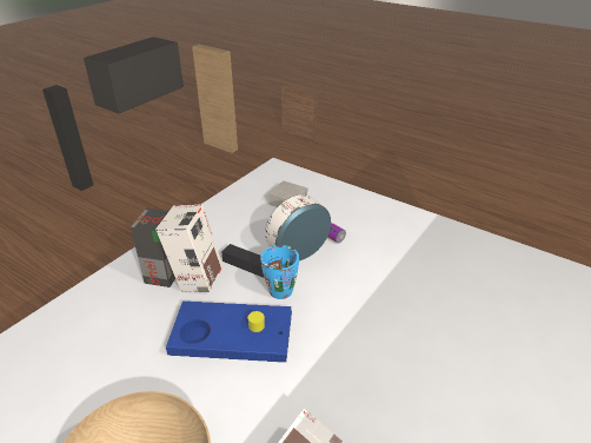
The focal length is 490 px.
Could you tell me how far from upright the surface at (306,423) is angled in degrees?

~71°

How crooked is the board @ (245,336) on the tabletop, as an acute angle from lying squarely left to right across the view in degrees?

~4°

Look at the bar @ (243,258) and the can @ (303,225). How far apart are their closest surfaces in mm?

~9 millimeters

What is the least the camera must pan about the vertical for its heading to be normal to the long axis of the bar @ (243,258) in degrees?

~30°

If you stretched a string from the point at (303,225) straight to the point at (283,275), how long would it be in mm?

~81 millimeters

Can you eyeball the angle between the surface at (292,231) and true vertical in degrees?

~1°

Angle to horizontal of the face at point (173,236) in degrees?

~90°

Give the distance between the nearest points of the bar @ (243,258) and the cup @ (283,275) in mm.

~10 millimeters

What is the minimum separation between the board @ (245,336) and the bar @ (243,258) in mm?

~58 millimeters

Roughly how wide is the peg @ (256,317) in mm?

~17 millimeters

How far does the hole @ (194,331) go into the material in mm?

~12 millimeters

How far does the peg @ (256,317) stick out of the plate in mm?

~14 millimeters

